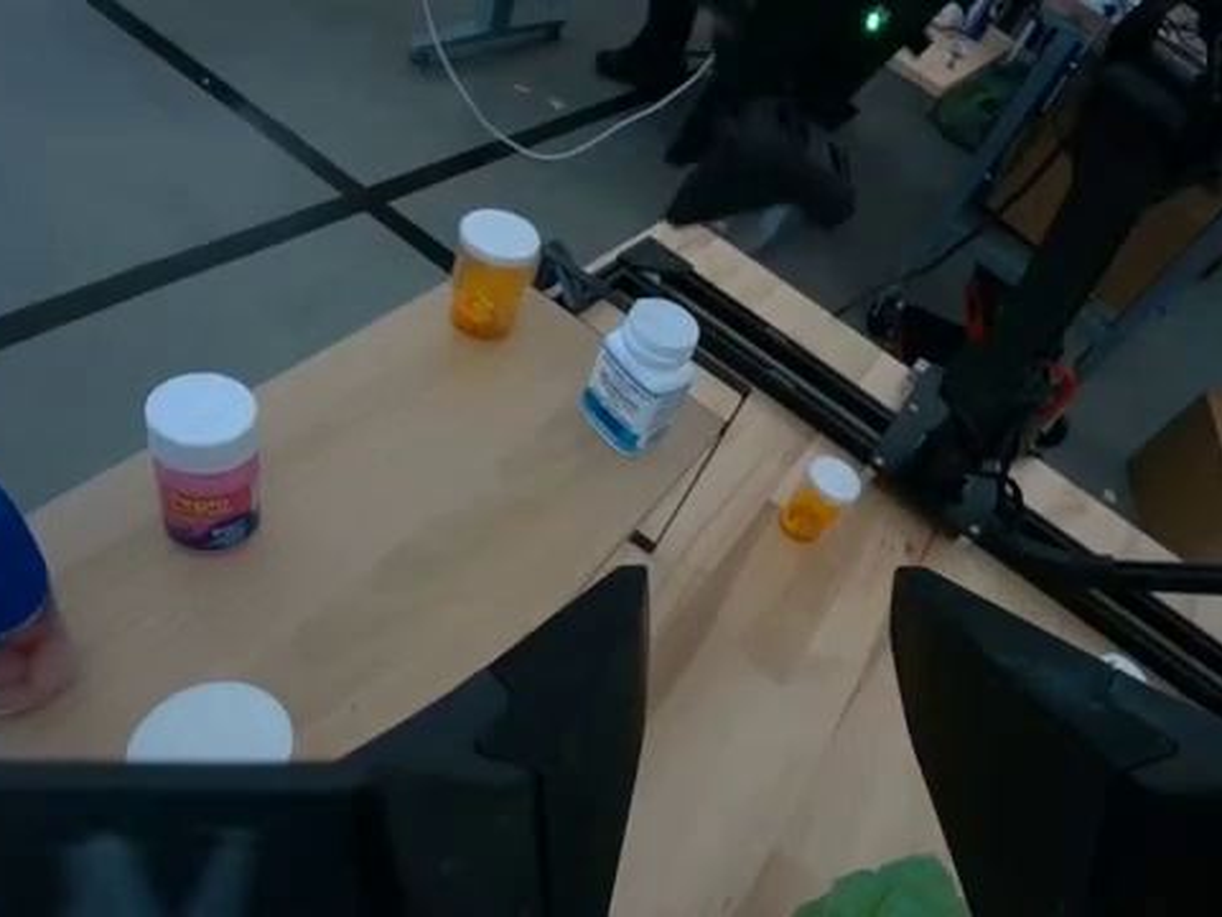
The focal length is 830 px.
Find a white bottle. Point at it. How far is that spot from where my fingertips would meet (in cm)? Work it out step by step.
Where the fingertips would meet: at (779, 610), depth ~ 11.0 cm
White bottle: at (637, 385), depth ~ 44.7 cm
Ahead = object depth - fingertip depth = 44.7 - 11.0 = 33.7 cm
Right of the fingertips ~ -4.6 cm
Down from the fingertips ~ -6.3 cm
Total distance = sqrt(ahead**2 + right**2 + down**2) = sqrt(33.7**2 + (-4.6)**2 + (-6.3)**2) = 34.6 cm
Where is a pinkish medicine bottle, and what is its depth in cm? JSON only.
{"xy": [202, 406], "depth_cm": 31.4}
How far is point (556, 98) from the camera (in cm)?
272.5
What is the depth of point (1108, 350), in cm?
244.6
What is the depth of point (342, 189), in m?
2.06
